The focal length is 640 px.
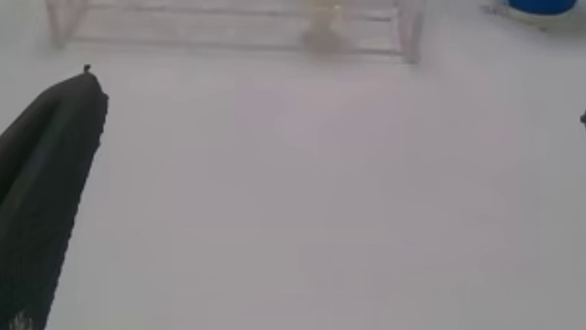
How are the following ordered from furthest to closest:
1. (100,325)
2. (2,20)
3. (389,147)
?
(2,20) → (389,147) → (100,325)

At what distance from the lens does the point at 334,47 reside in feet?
1.36

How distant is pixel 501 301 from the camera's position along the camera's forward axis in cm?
27.9

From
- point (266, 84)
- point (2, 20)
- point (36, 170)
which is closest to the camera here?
point (36, 170)

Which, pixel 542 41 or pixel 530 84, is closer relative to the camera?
pixel 530 84

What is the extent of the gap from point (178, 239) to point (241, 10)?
168 mm

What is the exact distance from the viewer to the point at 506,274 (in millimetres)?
290

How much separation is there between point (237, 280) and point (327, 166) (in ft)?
0.28

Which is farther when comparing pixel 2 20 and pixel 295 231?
pixel 2 20

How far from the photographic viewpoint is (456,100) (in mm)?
383

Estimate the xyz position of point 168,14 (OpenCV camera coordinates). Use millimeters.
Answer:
(-83, -101, 422)

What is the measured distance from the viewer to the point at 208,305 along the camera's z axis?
274 mm

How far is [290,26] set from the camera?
417 millimetres

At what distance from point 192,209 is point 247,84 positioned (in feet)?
0.34

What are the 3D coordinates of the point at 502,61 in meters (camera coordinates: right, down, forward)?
(0.139, -0.068, 0.416)

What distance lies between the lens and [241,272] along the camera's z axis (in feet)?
0.94

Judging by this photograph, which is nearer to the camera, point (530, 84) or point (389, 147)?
point (389, 147)

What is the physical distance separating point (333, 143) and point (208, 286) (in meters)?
0.11

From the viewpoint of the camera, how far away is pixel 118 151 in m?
0.34

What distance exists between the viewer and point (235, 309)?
273 millimetres

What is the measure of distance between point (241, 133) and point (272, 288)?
0.10 metres

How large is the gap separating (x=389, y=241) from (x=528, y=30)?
0.757 ft

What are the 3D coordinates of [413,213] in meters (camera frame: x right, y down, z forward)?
(0.059, 0.024, 0.315)
